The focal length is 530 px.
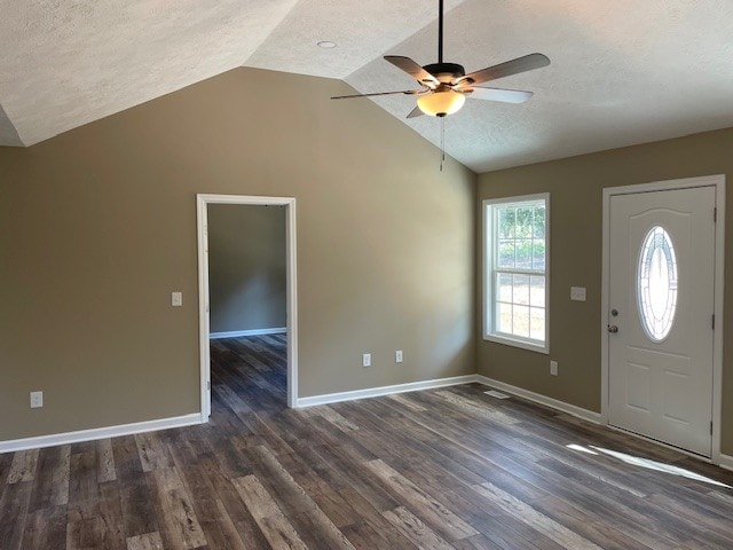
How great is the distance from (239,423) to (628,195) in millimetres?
3972

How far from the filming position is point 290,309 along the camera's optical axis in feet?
17.3

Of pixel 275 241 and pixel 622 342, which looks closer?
pixel 622 342

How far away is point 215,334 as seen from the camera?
9250 mm

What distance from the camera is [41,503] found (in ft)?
11.1

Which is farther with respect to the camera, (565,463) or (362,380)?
(362,380)

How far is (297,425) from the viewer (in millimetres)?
4836

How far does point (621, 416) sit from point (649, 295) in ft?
3.63

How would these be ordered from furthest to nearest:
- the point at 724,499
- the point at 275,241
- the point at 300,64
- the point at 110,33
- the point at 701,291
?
1. the point at 275,241
2. the point at 300,64
3. the point at 701,291
4. the point at 724,499
5. the point at 110,33

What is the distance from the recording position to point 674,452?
4.18m

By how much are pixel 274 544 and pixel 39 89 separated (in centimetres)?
288

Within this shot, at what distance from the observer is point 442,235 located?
19.9 feet

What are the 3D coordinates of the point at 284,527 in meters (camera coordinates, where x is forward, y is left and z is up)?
(3.09, 0.48, -1.47)

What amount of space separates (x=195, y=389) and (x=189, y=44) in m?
2.93

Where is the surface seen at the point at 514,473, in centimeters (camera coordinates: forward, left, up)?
(380, -106, -142)

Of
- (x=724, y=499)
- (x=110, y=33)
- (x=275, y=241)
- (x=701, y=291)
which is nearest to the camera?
(x=110, y=33)

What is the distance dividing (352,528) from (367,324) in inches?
109

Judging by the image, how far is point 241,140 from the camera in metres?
4.98

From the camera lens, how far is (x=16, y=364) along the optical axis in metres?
4.25

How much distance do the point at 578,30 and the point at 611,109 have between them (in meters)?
0.96

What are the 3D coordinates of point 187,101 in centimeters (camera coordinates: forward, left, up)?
(473, 159, 154)

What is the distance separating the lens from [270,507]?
3334 millimetres
